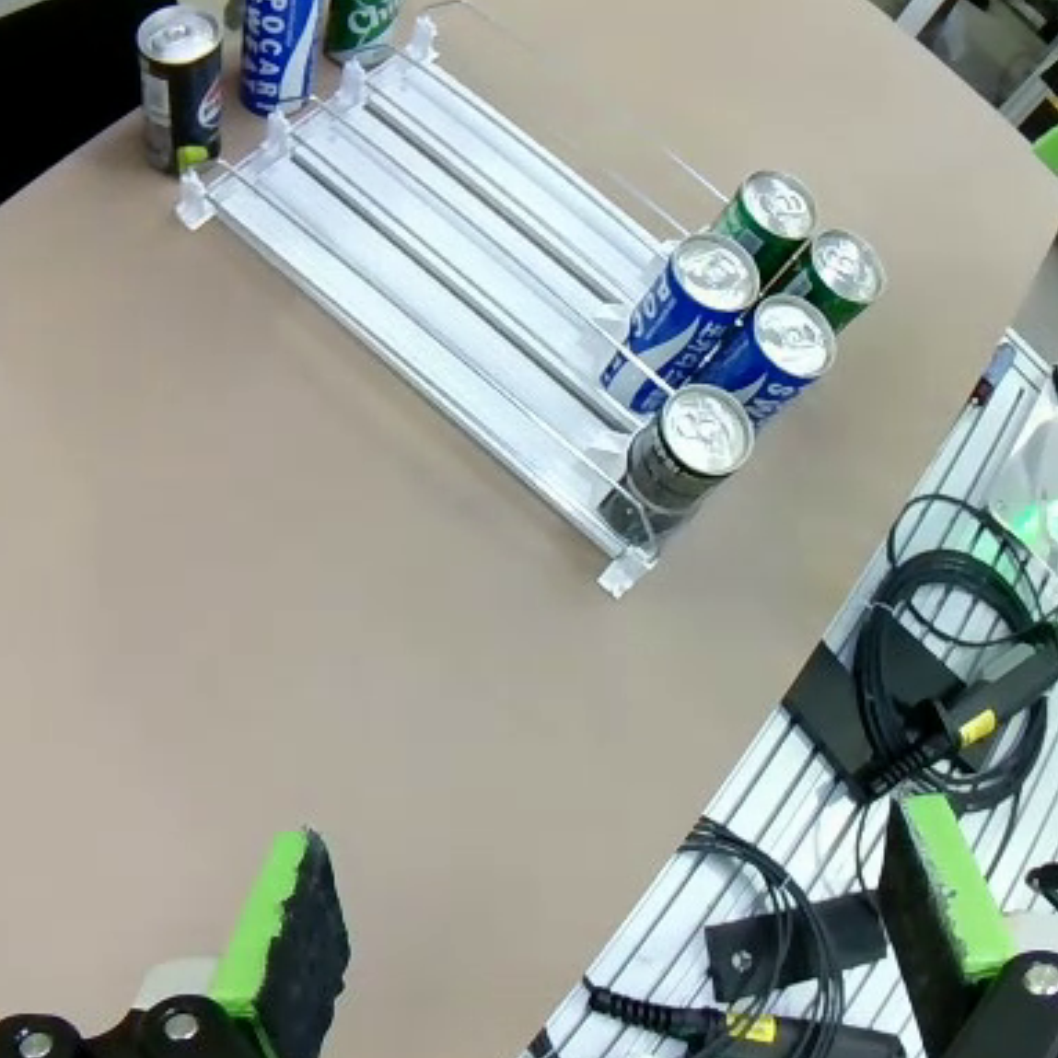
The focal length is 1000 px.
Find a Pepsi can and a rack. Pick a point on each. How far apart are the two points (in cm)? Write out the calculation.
Pepsi can: at (708, 285), depth ~ 52.7 cm
Rack: at (493, 272), depth ~ 65.3 cm
Offset across the image ~ 12.9 cm
Depth offset = 65.3 - 52.7 = 12.6 cm
Distance = sqrt(offset across the image**2 + depth offset**2) = sqrt(12.9**2 + 12.6**2) = 18.0 cm
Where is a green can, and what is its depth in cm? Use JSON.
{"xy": [843, 274], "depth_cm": 55.7}
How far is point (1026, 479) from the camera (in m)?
0.922
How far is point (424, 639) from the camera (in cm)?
56.9
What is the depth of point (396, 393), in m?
0.611
